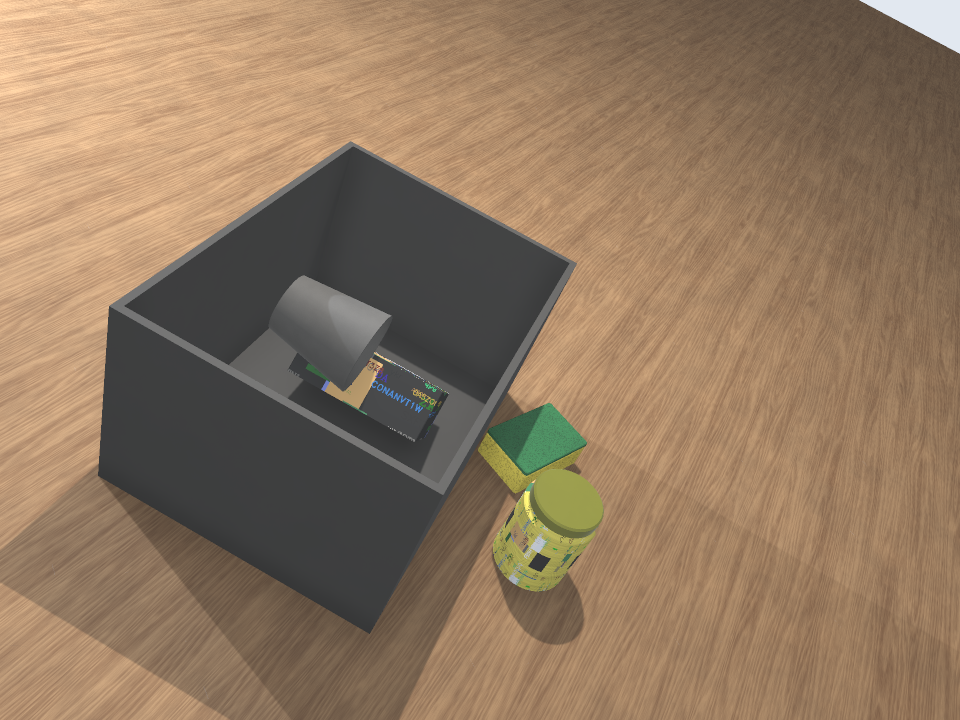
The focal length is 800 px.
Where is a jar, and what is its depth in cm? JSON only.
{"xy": [548, 529], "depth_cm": 78.4}
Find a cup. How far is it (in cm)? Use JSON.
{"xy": [329, 329], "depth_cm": 77.3}
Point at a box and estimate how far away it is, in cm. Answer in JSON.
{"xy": [383, 394], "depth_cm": 85.6}
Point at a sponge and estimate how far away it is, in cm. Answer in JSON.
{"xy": [531, 446], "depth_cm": 94.2}
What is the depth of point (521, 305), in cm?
96.7
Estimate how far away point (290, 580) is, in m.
0.748
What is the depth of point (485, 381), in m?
1.051
